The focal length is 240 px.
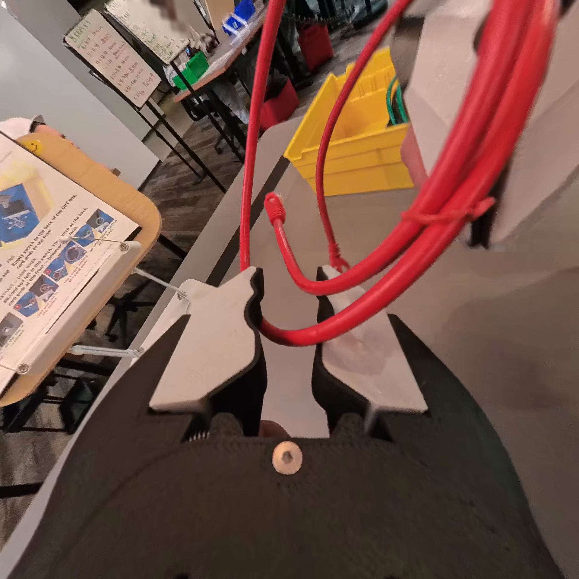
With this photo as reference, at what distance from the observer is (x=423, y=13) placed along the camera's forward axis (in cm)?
9.6

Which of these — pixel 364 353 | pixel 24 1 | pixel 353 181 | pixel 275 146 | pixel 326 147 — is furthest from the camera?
pixel 24 1

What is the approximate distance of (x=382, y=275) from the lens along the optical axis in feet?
1.02

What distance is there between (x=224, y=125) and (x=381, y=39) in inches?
155.61

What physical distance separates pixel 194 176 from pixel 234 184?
9.587 feet

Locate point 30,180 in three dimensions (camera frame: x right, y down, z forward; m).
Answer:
(-0.358, -0.151, 0.335)

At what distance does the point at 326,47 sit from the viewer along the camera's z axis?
261.8 cm

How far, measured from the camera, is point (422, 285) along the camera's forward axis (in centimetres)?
28.0

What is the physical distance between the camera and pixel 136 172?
4021 millimetres

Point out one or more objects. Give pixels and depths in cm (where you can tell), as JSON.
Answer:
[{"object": "coiled red ethernet cord", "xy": [313, 335]}, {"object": "grey table", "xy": [470, 313], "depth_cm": 24.4}]

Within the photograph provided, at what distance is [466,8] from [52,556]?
17.3cm

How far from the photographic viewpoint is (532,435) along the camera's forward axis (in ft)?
0.61

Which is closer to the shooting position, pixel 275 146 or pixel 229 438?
pixel 229 438

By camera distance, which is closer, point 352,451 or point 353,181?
point 352,451

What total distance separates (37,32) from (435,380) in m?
7.27

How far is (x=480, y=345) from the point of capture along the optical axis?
0.23 meters

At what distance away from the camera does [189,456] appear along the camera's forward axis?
4.9 cm

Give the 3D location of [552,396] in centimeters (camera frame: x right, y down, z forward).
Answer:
(20.5, 8.3, 18.9)
